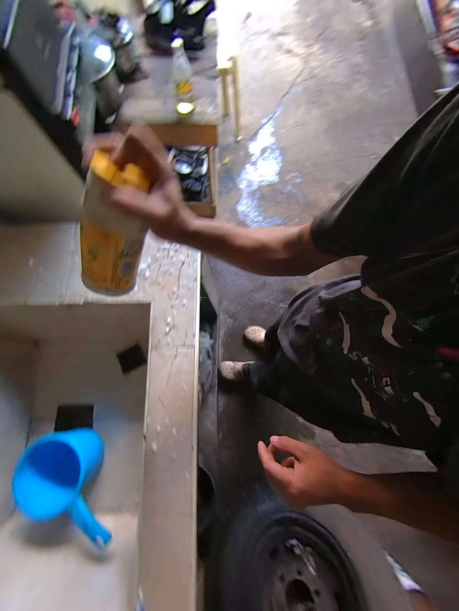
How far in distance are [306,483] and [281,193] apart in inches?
70.58

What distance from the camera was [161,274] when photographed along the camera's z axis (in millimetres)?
470

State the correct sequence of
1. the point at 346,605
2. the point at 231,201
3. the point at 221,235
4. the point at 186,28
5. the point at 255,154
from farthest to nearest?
the point at 255,154 > the point at 231,201 > the point at 186,28 > the point at 346,605 > the point at 221,235

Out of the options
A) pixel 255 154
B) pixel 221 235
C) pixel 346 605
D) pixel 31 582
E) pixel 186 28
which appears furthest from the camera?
pixel 255 154

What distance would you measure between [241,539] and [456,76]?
2168 mm

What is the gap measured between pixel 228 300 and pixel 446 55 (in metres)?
1.439

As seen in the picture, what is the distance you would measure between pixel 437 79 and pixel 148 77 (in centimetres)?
143.9

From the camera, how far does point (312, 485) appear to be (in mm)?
264

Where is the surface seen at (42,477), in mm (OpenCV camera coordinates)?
(-410, 378, 448)

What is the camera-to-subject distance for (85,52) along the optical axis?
2.372 feet

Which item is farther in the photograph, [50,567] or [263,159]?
[263,159]

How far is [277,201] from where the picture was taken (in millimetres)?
1600

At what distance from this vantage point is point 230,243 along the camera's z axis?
11.32 inches

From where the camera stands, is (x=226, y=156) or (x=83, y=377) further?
(x=226, y=156)

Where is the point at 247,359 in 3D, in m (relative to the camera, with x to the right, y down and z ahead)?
(0.111, 0.336, 1.255)

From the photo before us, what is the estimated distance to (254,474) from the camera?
107.3 centimetres

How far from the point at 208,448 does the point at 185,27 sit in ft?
6.602

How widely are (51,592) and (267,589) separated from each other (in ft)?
2.607

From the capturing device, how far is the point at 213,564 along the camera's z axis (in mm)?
784

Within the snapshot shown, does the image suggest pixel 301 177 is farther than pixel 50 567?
Yes

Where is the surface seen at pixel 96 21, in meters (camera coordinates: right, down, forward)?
(-0.520, -1.111, 0.797)

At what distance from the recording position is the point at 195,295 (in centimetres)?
46.1

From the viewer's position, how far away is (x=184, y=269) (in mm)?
467
